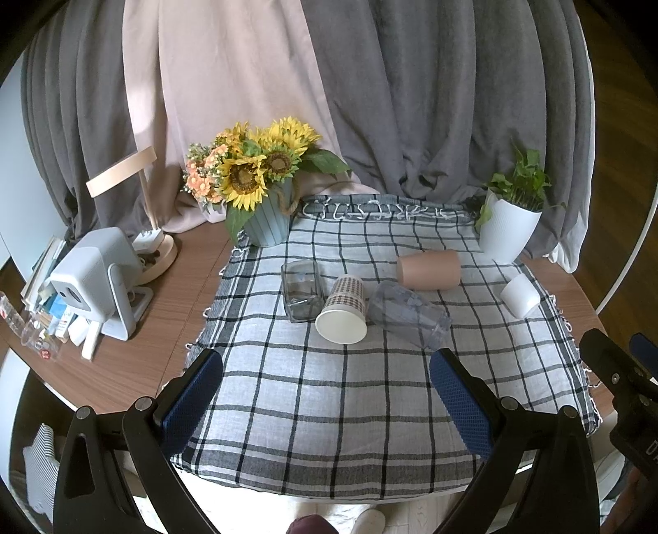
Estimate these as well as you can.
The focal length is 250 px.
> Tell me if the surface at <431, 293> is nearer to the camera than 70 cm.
Yes
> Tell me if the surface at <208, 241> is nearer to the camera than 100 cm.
Yes
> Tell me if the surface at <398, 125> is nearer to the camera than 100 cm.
Yes
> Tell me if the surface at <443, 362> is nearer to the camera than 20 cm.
Yes
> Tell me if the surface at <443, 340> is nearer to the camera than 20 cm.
No
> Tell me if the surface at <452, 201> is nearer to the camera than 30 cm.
No
